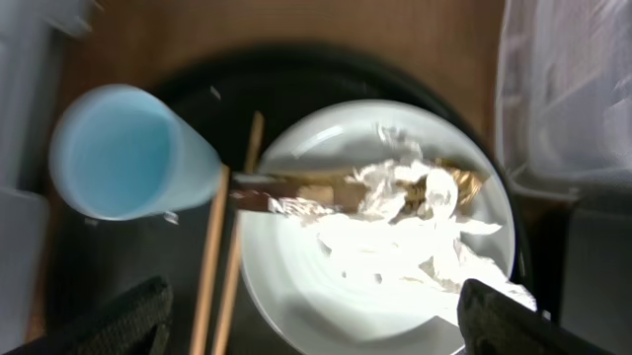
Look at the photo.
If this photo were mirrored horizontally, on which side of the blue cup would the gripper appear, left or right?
left

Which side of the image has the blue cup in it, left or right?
left

